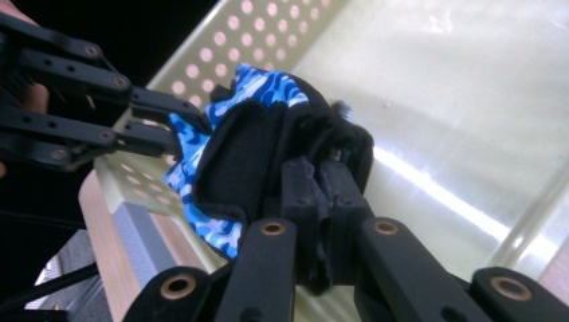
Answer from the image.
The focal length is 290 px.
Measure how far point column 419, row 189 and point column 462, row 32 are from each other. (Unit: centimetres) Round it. Best guess: 12 cm.
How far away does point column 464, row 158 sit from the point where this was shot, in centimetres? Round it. 16 cm.
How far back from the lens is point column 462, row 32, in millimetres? I'd say 194 mm.
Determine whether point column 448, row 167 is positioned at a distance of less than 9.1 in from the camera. Yes
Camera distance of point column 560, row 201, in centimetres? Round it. The camera is 13 cm from point column 560, row 201.
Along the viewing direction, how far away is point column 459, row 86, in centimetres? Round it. Looks like 18 cm.
